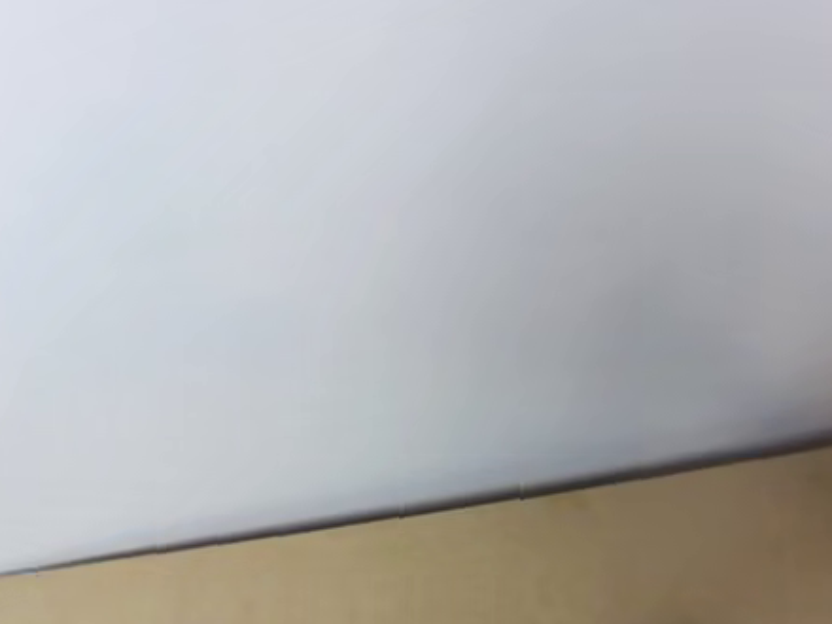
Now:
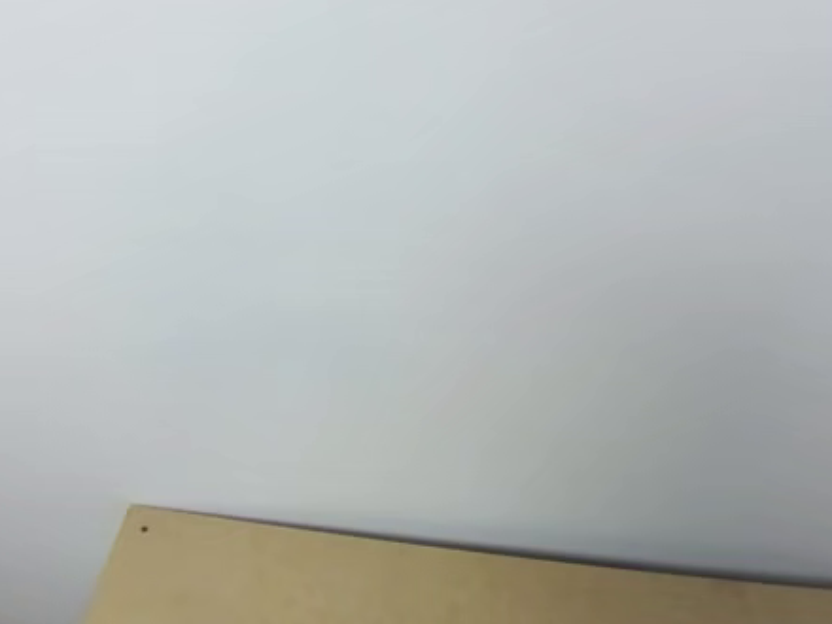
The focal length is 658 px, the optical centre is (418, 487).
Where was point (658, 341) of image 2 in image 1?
[358, 267]
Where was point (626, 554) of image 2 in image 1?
[438, 493]
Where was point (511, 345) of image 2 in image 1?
[193, 326]
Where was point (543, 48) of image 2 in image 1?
[90, 9]
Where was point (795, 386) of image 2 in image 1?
[558, 266]
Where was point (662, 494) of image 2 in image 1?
[446, 423]
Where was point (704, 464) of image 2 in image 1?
[480, 379]
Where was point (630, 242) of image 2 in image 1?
[273, 173]
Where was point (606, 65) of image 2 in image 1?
out of view
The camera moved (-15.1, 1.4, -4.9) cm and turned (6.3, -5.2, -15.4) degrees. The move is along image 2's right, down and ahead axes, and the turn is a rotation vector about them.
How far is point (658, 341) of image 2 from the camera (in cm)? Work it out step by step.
Same point in image 1: (358, 267)
Lens distortion: too large to triangulate
Estimated depth ≈ 46.5 cm
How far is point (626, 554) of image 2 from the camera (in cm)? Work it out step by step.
Same point in image 1: (438, 493)
Lens distortion: too large to triangulate
Estimated depth ≈ 64.3 cm
